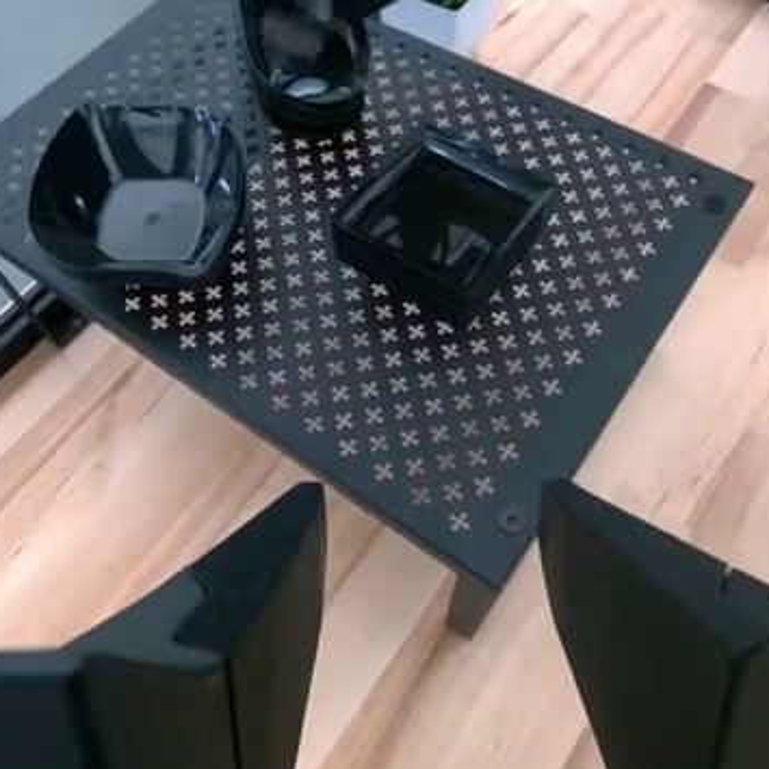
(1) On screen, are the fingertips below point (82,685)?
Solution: Nope
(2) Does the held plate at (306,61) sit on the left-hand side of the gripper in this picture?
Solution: Yep
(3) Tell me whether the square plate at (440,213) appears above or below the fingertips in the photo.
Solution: Above
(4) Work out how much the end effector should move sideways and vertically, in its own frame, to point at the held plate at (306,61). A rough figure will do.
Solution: Left by 2 inches, then up by 4 inches
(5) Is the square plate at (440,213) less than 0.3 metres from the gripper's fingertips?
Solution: Yep
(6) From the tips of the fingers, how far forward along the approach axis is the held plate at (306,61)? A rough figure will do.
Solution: Around 10 inches
